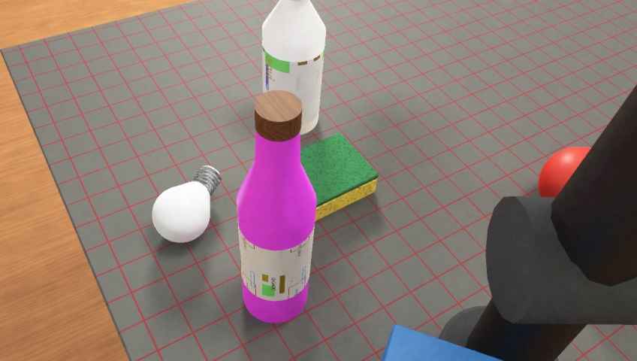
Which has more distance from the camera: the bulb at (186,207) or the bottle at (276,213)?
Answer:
It's the bulb.
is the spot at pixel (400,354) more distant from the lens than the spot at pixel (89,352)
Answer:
No
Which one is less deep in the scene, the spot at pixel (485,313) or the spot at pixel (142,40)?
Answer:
The spot at pixel (485,313) is nearer.
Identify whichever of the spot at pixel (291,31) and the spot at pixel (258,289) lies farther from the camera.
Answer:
I'd go with the spot at pixel (291,31).
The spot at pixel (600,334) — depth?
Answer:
20.3 inches.
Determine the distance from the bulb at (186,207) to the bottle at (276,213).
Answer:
Straight line: 6.2 inches.
